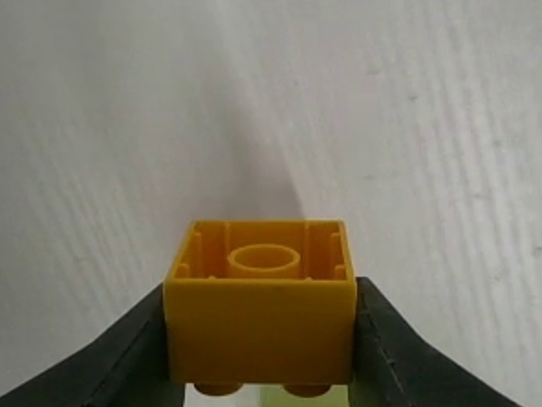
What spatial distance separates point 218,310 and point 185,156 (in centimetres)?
6.1

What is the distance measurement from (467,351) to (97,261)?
9.5cm

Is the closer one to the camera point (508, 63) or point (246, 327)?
point (246, 327)

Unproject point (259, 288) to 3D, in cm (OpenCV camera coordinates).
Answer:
(-0.2, 1.4, 11.7)

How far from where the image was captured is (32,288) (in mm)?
179

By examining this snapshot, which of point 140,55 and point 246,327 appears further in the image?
point 140,55

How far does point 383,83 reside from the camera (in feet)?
0.549

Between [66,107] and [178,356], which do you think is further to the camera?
[66,107]

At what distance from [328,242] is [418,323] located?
5.3 centimetres

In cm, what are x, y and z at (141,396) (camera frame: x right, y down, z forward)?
(-1.8, 2.6, 9.9)

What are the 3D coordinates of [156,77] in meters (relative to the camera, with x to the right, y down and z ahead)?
(-0.026, -0.029, 0.167)

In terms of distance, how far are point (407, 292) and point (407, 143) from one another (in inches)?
1.47

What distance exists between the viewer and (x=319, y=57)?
16.6 centimetres

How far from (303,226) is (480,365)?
0.238ft

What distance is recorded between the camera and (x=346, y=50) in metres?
0.166

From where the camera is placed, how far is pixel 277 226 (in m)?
0.144

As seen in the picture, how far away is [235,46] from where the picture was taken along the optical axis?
6.51 inches

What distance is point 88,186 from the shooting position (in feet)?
0.568

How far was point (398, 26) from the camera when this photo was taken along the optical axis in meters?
0.164

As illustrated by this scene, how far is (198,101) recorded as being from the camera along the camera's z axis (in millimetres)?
168
